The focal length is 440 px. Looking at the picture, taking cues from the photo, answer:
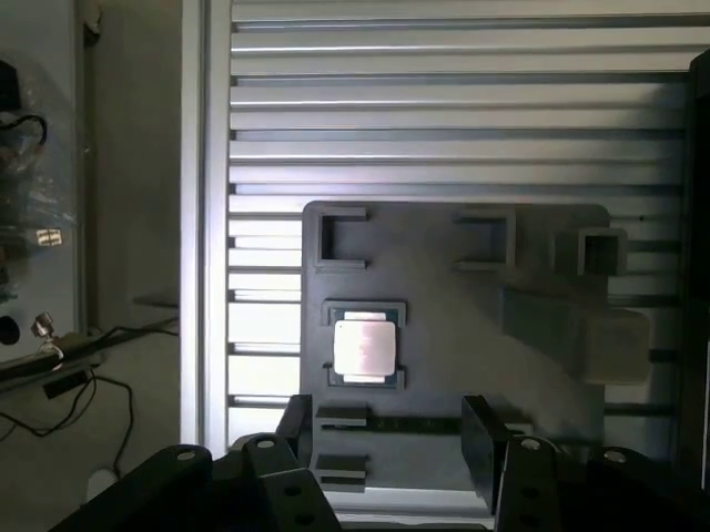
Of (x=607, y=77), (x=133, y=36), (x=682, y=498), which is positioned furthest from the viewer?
(x=133, y=36)

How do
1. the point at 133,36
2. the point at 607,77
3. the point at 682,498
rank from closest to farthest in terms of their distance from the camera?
the point at 682,498
the point at 607,77
the point at 133,36

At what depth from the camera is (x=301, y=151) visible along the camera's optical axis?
0.316 meters

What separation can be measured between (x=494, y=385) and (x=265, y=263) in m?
0.185

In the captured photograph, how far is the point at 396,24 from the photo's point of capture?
30.9 centimetres

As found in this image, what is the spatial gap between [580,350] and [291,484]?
131mm

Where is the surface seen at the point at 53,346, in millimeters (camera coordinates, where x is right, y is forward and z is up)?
(-284, 408, -71)

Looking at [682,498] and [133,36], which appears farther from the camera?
[133,36]

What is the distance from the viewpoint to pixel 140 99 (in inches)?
45.07

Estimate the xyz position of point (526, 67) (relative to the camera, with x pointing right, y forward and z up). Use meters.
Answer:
(0.121, 0.304, 0.143)

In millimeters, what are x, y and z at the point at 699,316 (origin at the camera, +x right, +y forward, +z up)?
(229, 286, -30)

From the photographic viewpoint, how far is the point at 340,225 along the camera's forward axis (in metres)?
0.310

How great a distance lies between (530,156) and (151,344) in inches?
44.82

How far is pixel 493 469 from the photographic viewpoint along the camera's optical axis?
0.111 meters

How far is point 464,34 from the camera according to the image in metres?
0.306

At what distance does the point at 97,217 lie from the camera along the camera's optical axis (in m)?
1.156

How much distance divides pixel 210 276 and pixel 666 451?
35.0 centimetres

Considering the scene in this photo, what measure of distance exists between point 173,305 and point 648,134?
1108 millimetres

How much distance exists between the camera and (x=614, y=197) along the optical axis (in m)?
0.304

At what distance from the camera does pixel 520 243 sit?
0.990 ft

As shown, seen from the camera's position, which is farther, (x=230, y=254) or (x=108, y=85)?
(x=108, y=85)

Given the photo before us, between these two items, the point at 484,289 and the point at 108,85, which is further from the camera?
the point at 108,85

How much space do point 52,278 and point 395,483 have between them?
1065mm
